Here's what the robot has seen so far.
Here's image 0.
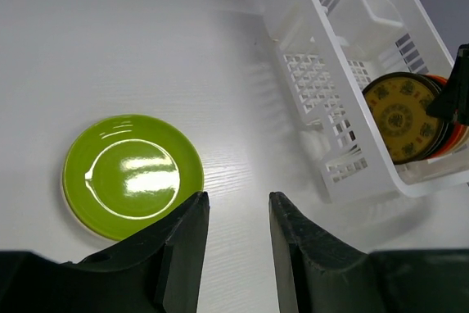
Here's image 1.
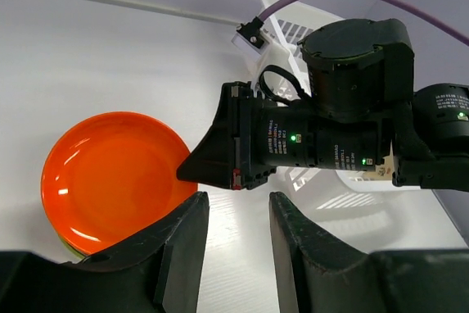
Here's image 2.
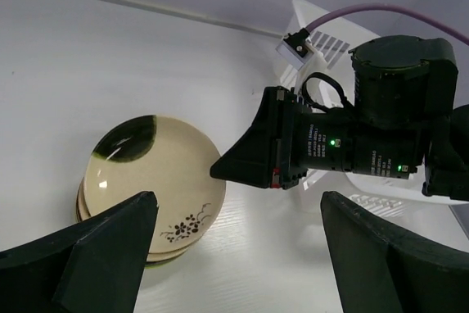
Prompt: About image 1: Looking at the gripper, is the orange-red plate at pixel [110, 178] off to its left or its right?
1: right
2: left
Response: 2

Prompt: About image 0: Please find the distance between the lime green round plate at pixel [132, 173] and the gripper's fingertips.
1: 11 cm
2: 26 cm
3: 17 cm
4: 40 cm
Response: 2

